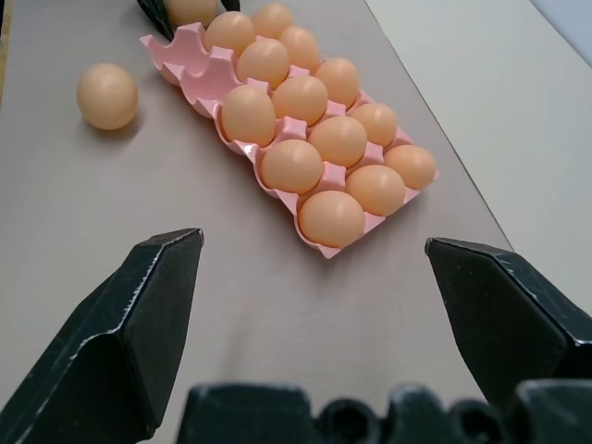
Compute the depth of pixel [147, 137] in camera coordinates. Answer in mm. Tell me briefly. Along the camera's viewing axis, pixel [147, 137] is 266 mm out.
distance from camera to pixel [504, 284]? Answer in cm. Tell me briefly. Pixel [504, 284] is at a depth of 6.9 cm.
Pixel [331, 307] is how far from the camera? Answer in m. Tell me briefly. The distance from the camera to pixel [331, 307] is 0.230 m.
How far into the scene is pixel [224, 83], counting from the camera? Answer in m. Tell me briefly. Measured from the camera, pixel [224, 83] is 0.290 m away.
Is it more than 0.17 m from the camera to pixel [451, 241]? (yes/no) No
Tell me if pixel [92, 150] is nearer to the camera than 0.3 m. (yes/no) Yes
